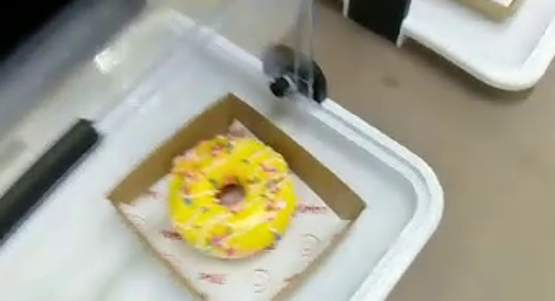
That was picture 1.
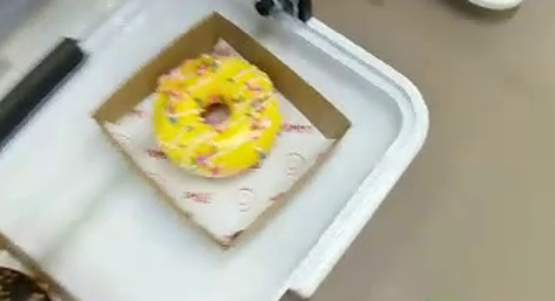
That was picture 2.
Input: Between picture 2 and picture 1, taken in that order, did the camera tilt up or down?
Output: up
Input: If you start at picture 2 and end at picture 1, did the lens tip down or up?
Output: up
